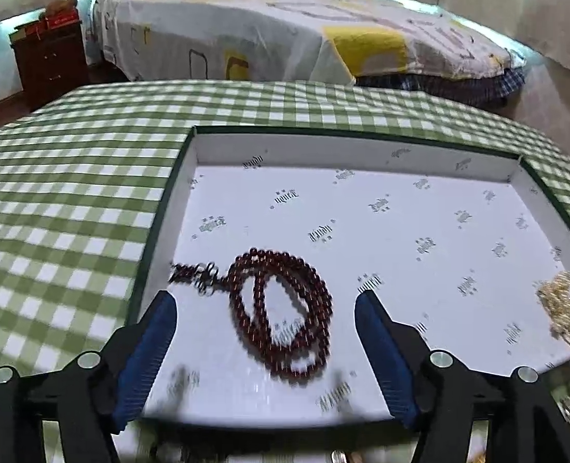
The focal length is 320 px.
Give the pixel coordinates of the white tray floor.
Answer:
(370,213)

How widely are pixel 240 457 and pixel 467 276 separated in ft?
0.59

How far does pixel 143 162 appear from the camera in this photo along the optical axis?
0.26 m

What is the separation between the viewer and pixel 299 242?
20.9 centimetres

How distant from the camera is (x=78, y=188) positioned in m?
0.23

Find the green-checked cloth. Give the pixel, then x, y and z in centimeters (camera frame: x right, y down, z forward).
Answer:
[23, 213], at (-22.1, -1.2, 20.4)

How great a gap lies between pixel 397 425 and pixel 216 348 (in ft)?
0.33

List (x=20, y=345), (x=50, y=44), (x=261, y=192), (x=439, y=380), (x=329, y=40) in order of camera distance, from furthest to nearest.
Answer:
(x=50, y=44), (x=329, y=40), (x=261, y=192), (x=20, y=345), (x=439, y=380)

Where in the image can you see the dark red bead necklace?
(282, 312)

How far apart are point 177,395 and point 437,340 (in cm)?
14.4

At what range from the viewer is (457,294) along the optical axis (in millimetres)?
188

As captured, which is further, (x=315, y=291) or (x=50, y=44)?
(x=50, y=44)

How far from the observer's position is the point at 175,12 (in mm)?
719

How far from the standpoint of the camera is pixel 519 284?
0.638 ft

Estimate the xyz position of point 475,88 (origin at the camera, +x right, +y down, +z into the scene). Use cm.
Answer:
(66.7, -47.9, 88.0)

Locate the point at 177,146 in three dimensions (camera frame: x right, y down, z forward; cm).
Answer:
(-10.0, -7.9, 28.2)

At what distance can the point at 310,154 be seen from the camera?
261 millimetres

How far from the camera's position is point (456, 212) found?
244mm

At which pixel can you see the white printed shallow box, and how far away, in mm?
(370, 151), 263 mm

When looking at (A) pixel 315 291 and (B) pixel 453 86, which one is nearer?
(A) pixel 315 291

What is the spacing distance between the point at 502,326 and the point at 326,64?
438 millimetres
